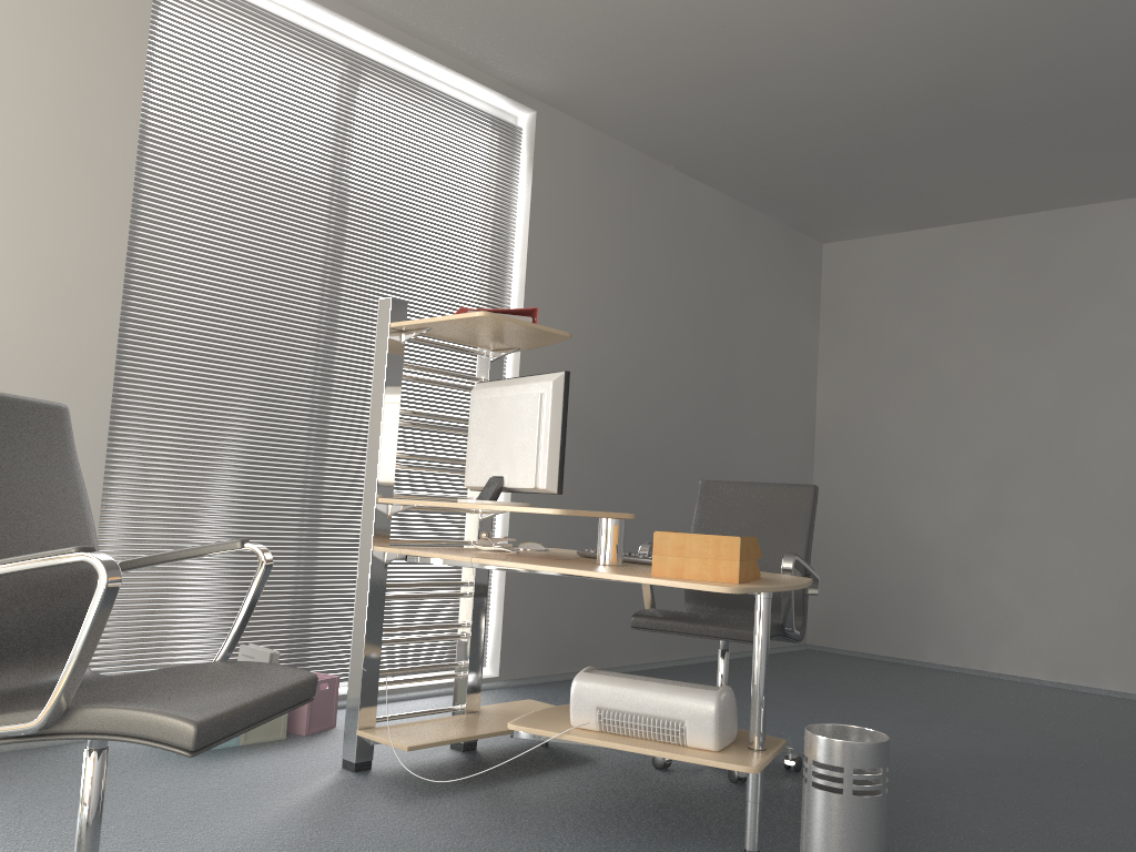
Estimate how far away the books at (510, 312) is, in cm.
335.9
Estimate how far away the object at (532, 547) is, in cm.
366.3
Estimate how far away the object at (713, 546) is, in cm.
263.6
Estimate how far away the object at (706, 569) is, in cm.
263.1
